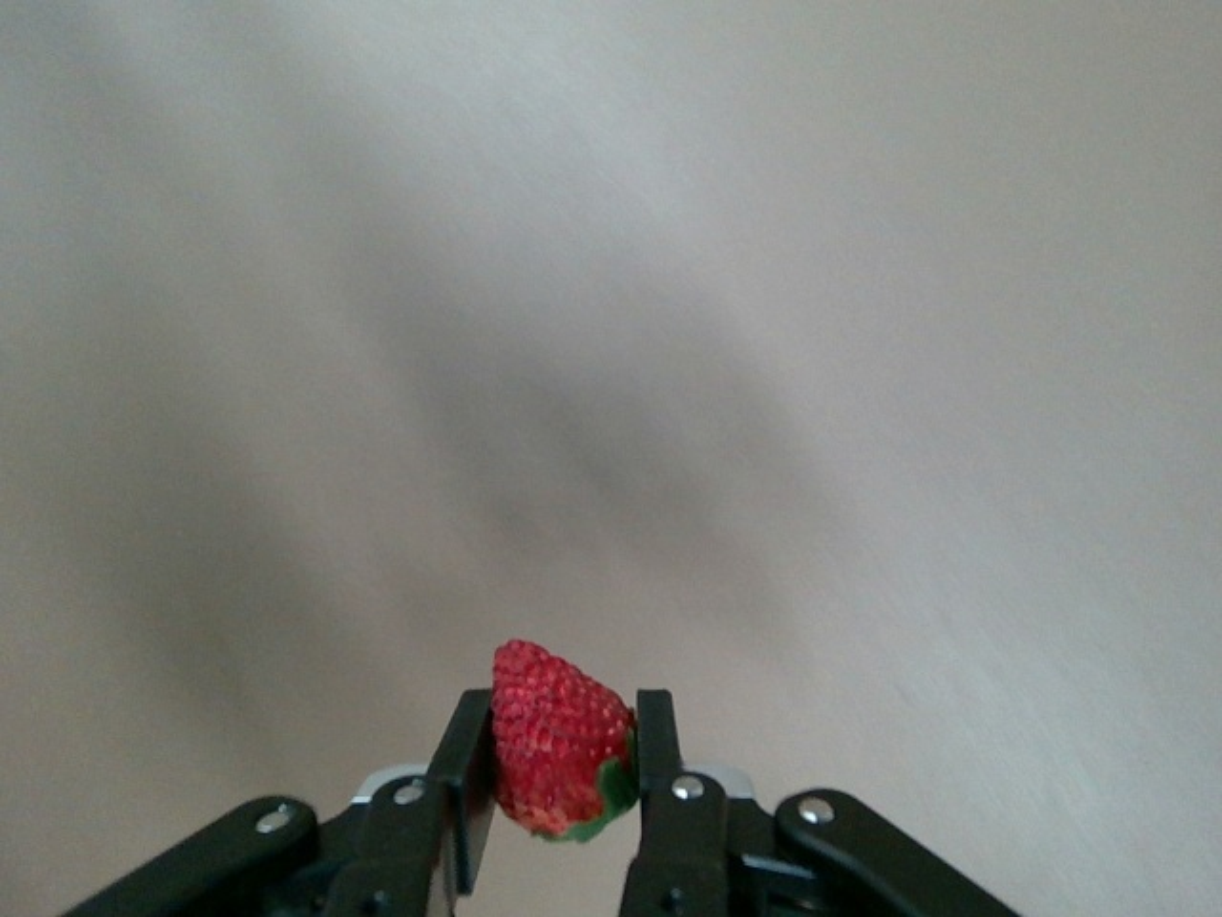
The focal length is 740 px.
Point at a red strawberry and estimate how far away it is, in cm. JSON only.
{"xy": [558, 765], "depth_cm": 13.2}
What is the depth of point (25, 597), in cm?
31.3
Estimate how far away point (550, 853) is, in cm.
24.6
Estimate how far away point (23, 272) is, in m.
0.334
